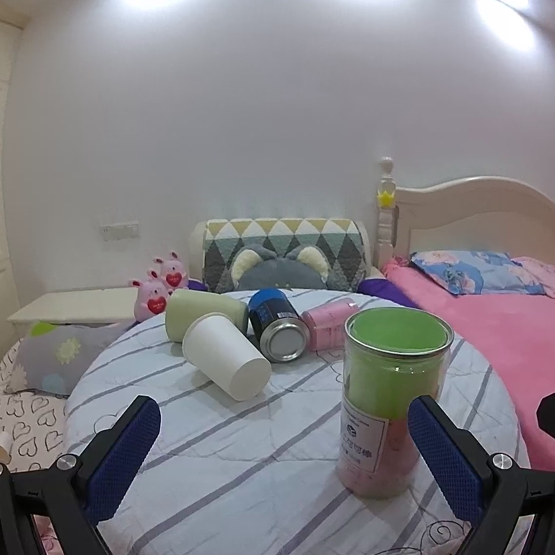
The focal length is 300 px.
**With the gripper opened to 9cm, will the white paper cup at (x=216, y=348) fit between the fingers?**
Yes

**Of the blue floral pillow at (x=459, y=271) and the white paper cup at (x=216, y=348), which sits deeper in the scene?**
Farther: the blue floral pillow

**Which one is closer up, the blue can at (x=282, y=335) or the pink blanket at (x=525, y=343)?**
The blue can, by the look of it.

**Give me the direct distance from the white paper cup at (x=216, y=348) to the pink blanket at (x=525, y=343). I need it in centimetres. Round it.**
84cm

